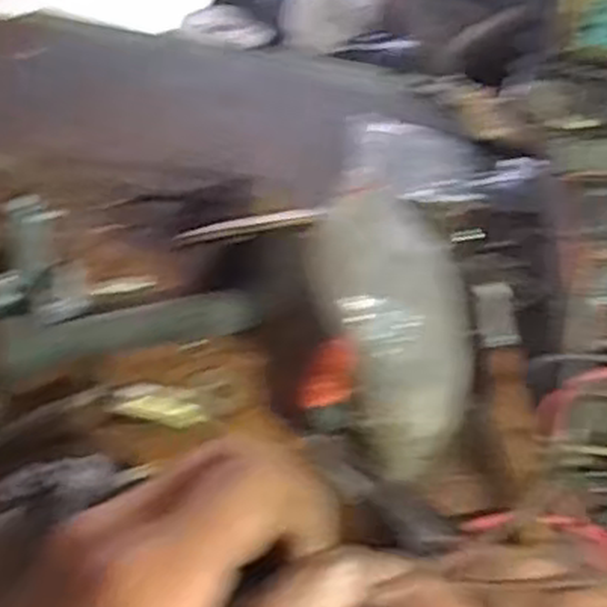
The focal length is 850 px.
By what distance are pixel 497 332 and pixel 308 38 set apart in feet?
5.52

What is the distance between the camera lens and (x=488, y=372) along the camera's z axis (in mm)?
425

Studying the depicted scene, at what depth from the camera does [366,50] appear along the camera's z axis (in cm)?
193.1

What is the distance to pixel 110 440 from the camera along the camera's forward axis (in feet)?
1.32

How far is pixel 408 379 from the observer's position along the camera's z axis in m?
0.39

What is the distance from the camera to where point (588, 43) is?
20.24 inches

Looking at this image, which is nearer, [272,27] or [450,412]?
[450,412]

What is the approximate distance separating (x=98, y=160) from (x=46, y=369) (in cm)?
17.2

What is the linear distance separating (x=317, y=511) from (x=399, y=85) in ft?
1.50

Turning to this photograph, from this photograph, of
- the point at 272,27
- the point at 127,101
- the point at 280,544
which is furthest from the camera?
the point at 272,27

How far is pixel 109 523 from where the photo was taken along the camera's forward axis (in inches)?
9.76

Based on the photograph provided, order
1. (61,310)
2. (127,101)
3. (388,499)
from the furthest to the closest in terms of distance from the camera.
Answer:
(127,101) → (61,310) → (388,499)

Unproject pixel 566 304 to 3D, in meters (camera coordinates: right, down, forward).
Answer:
(0.136, 0.000, 0.433)

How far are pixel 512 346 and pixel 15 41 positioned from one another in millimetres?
419

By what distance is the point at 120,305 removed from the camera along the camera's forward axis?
0.44m

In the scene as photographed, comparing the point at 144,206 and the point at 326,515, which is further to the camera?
the point at 144,206

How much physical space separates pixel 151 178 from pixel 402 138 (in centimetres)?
17.0

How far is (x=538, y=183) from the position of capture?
20.54 inches

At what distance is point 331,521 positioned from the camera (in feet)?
0.91

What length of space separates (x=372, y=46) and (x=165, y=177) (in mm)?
1493

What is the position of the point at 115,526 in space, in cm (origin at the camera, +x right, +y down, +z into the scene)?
(-5.2, 6.1, 24.8)

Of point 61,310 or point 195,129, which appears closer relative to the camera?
point 61,310

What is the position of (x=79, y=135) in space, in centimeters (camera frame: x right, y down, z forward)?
(-14.6, -11.1, 55.3)
